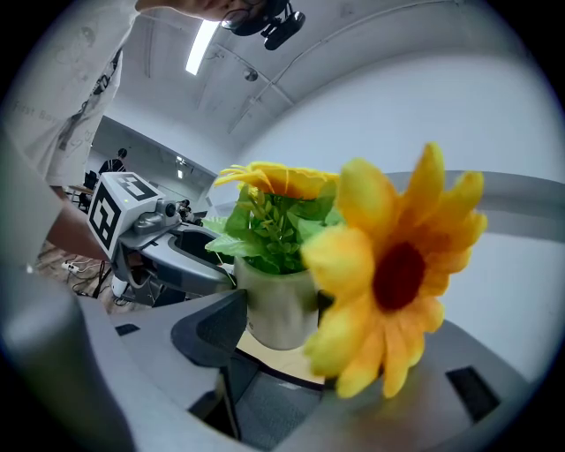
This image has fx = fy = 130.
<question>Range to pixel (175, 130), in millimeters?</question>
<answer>2020 mm</answer>
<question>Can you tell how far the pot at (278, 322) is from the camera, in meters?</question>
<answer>0.094 m</answer>
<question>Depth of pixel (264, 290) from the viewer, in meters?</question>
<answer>0.091 m</answer>
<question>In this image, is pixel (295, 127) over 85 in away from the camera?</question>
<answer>no</answer>
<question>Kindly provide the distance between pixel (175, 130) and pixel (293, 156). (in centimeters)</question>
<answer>293.7 cm</answer>
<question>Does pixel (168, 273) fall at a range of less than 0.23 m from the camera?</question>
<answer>yes</answer>
